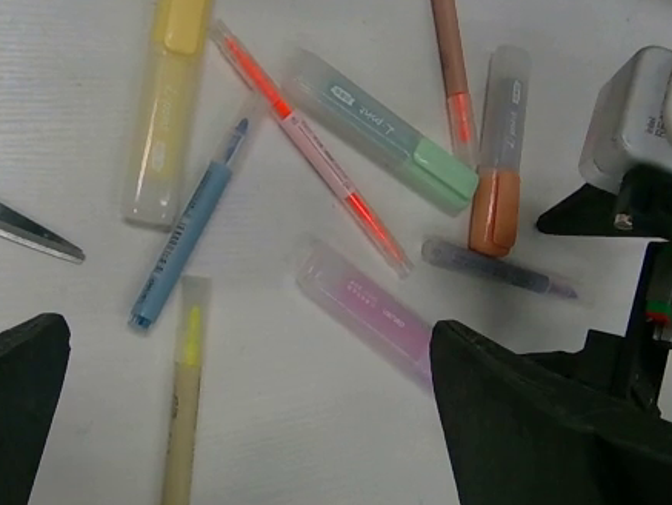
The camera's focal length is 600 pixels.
Which sits further from the lens, the spot at pixel [546, 382] or the yellow marker @ [169, 88]? The yellow marker @ [169, 88] is further away.
Next: the spot at pixel [545, 128] or the thin yellow pen @ [180, 411], which is closer to the camera? It looks like the thin yellow pen @ [180, 411] is nearer.
How much distance separates the camera from the blue pen @ [191, 222] in mm? No need to be exact. Maybe 256 mm.
